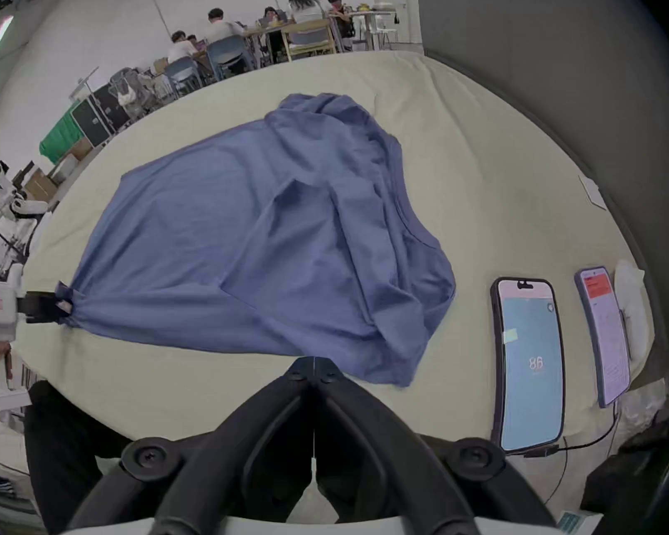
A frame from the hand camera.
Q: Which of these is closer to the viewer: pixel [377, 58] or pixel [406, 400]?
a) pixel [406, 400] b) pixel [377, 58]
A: a
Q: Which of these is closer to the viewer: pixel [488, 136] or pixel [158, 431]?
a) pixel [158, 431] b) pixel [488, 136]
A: a
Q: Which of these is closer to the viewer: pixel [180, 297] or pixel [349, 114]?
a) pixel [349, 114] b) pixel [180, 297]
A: b
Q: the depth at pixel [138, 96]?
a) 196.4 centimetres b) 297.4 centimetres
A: a
